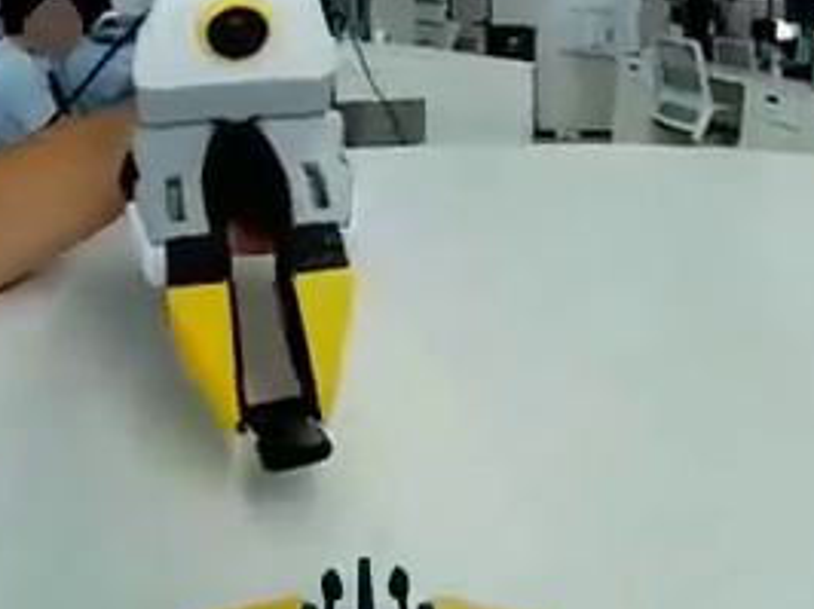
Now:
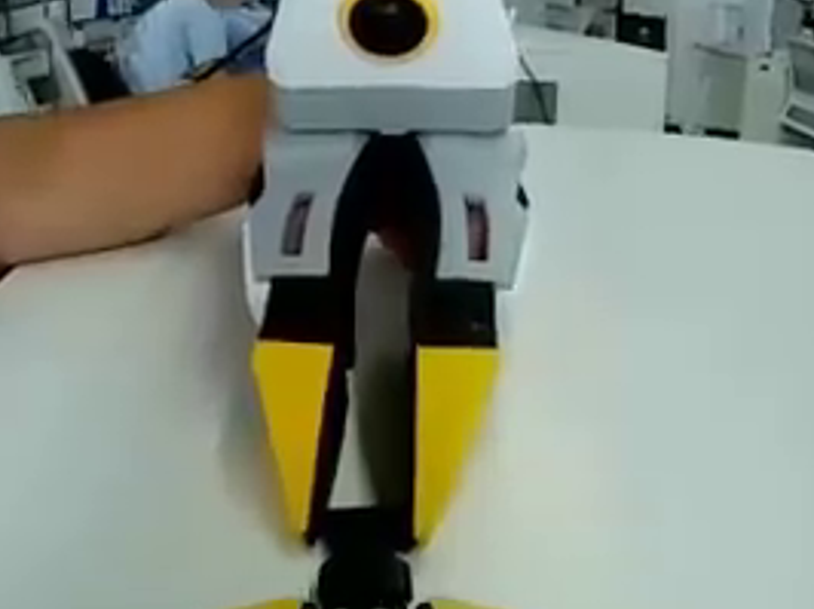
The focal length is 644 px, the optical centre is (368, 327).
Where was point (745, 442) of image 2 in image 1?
[574, 404]
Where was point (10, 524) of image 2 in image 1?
out of view
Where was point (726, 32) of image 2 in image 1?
[595, 35]
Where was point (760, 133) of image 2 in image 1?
[632, 130]
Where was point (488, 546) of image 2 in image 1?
[343, 506]
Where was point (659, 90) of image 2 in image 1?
[528, 98]
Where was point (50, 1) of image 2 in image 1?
out of view
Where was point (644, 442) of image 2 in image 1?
[479, 412]
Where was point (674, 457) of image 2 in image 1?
[508, 422]
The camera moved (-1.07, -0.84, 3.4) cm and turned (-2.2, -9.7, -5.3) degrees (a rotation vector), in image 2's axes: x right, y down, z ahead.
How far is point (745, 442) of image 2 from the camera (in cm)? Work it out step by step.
Match in image 1: (574, 404)
Lens distortion: too large to triangulate
Estimated depth: about 18.1 cm
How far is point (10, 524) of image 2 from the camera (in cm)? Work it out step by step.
Match in image 1: out of view, so can't triangulate
Estimated depth: about 15.5 cm
